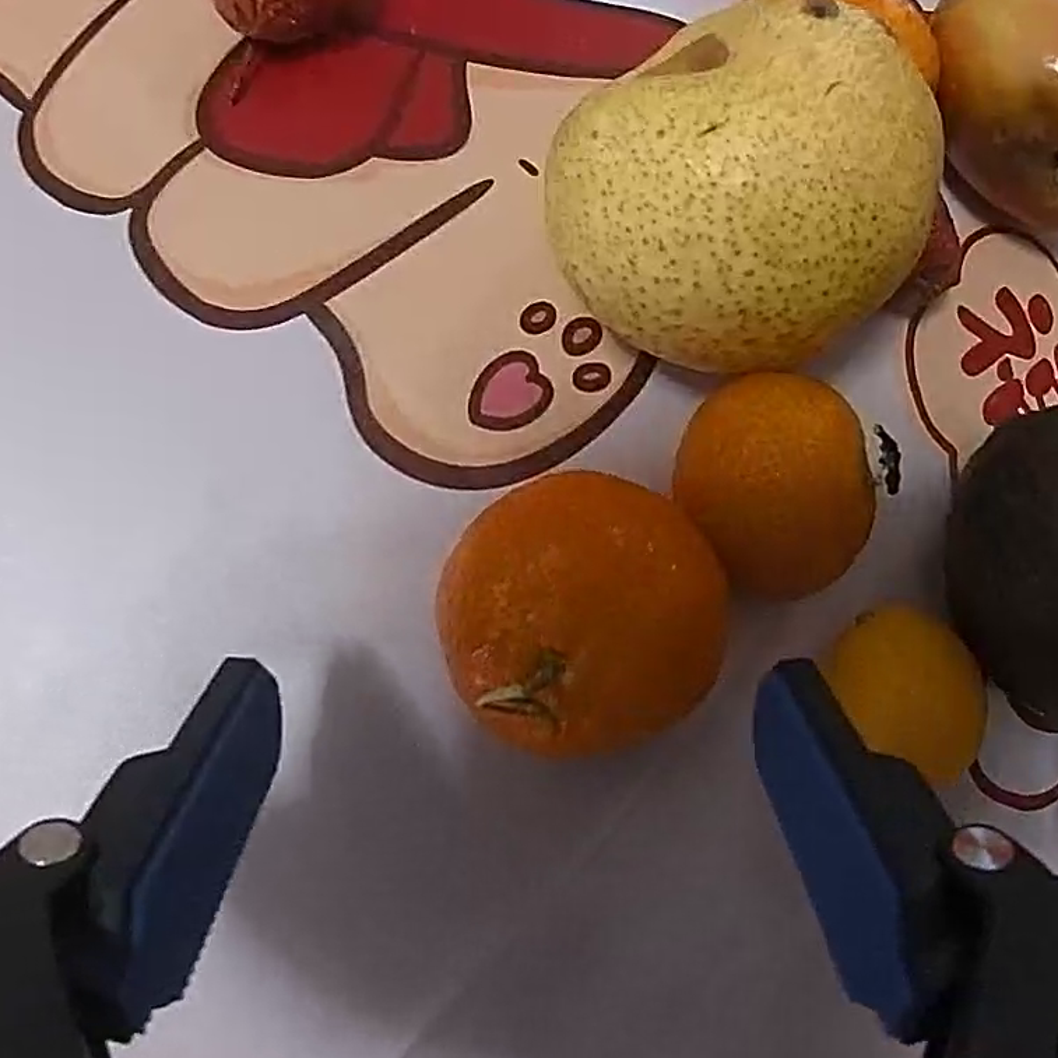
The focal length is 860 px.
Right or left? Which way must the small kumquat be moved for it to appear horizontally centred in the photo? Answer: left
The yellow pear is fixed in place; which horizontal direction should the small kumquat be shifted to reach it? Answer: left
Versus the small kumquat, is the large orange seen at x=579, y=611 further right or further left in the image? Answer: left
At a 30 millimetres opening, is the large orange seen at x=579, y=611 narrow enough for the gripper fingers? Reply YES or NO. Answer: NO
